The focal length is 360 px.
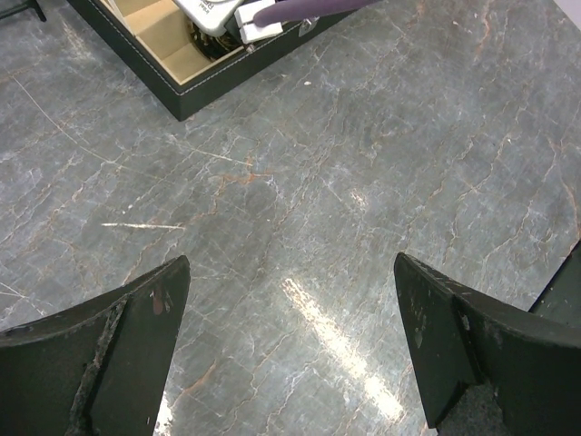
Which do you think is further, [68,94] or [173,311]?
[68,94]

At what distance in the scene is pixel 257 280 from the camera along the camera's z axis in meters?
0.321

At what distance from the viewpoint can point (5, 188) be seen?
0.938 ft

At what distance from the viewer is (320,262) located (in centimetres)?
34.2

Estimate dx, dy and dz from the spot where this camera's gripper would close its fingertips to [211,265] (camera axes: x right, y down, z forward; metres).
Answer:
(-0.072, 0.022, 0.164)

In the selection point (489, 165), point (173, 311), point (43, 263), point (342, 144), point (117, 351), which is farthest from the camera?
point (489, 165)

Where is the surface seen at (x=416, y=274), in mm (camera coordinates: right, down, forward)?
(42, 19, 123)

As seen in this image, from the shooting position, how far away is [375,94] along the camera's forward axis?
42.1 cm

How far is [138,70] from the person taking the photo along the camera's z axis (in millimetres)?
332

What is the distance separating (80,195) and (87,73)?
4.83 inches

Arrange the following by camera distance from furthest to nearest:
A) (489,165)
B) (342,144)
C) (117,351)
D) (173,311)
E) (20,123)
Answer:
(489,165), (342,144), (20,123), (173,311), (117,351)

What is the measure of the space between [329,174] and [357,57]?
0.165m

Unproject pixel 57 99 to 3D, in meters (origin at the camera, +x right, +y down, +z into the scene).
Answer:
(-0.215, -0.108, 0.317)

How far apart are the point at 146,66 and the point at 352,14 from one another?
0.276m

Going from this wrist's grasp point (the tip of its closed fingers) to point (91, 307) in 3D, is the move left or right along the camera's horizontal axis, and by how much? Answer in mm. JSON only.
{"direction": "left", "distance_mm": 51}

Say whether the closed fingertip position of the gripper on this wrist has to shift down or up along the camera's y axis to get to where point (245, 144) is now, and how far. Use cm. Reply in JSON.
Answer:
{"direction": "up", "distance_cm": 9.3}

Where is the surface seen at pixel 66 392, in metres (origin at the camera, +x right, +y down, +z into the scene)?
(-0.045, 0.034, 0.070)

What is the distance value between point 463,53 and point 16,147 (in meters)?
0.531

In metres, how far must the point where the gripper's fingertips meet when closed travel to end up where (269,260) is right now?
0.182

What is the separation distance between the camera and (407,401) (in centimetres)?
32.7

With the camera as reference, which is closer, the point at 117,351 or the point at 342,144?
the point at 117,351

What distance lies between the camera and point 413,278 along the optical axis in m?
0.125

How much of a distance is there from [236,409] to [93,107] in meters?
0.293

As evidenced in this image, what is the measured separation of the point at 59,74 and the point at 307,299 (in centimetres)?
30.8

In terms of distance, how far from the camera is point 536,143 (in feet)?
1.562

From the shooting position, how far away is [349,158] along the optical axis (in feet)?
1.262

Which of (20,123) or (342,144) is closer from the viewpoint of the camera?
(20,123)
